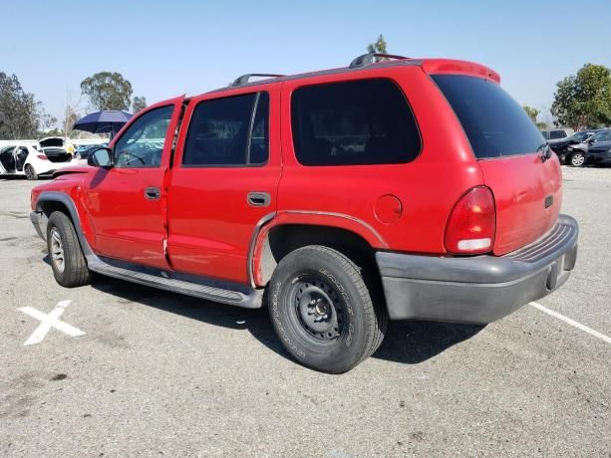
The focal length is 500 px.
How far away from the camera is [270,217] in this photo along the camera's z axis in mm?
3268

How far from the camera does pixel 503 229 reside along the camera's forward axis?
274 centimetres

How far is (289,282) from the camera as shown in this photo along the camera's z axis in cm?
327

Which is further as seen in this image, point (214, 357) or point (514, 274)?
point (214, 357)

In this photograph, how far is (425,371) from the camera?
3.21 meters

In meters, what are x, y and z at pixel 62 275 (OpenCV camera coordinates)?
(-2.52, 0.48, 5.18)

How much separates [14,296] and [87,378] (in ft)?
7.87

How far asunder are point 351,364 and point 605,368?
1.62 metres

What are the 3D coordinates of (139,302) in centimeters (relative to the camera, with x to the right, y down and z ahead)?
(-158, 70, 474)

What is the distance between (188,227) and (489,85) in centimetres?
236

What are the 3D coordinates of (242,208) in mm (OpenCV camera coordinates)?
(-427, -139, 3398)

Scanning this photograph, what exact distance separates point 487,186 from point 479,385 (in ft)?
4.03

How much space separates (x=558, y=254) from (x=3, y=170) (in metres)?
22.7

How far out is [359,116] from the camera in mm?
3007

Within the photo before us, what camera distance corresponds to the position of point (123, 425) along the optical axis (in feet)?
8.78

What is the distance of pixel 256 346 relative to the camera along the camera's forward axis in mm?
3642

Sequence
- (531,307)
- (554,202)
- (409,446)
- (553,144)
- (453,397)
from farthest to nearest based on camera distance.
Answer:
(553,144) > (531,307) > (554,202) > (453,397) > (409,446)

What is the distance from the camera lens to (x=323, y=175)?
10.0 feet

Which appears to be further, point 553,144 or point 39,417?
point 553,144

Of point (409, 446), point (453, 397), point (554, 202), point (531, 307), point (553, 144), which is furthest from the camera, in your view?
point (553, 144)

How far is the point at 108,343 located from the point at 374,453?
2280 mm

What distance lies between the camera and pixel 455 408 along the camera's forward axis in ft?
9.11
